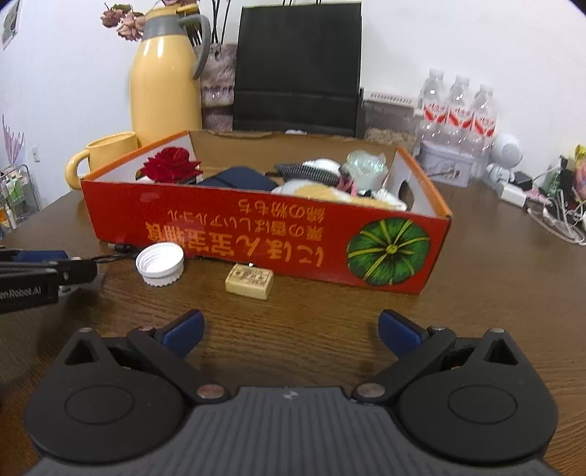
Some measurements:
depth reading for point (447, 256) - 251 millimetres
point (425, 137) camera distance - 495 millimetres
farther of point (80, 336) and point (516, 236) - Point (516, 236)
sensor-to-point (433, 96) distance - 463 millimetres
